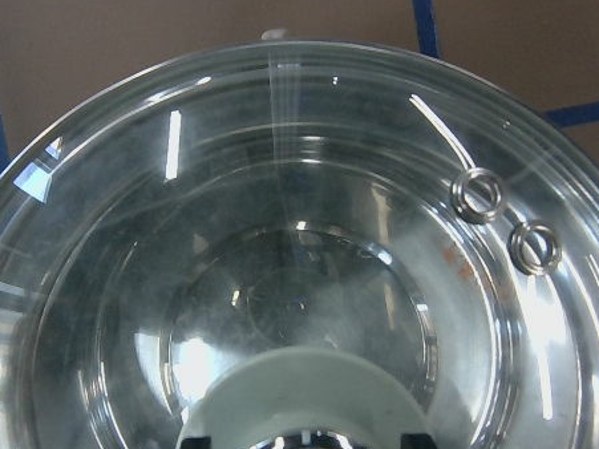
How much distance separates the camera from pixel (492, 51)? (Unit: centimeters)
33.1 centimeters

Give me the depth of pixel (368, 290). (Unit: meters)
0.295 meters

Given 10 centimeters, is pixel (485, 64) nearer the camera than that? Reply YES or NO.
NO

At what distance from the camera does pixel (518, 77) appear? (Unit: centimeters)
33.2 centimeters

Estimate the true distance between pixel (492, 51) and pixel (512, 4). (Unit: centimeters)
2.6 centimeters

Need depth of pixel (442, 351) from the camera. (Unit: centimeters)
29.3 centimeters

